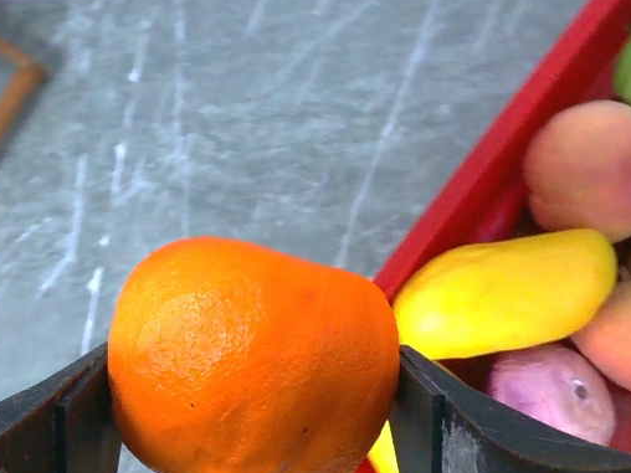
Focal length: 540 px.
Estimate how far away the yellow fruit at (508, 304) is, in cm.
29.3
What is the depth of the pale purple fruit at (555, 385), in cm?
27.8
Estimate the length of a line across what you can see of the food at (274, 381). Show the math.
Physical size ≈ 6.6 cm
Edge pixels: (109, 333), (387, 415)
Apparent size = √((387 - 109)² + (415 - 333)²) = 290 px
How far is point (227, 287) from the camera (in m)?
0.116
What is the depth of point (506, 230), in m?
0.346
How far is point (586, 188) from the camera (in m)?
0.290
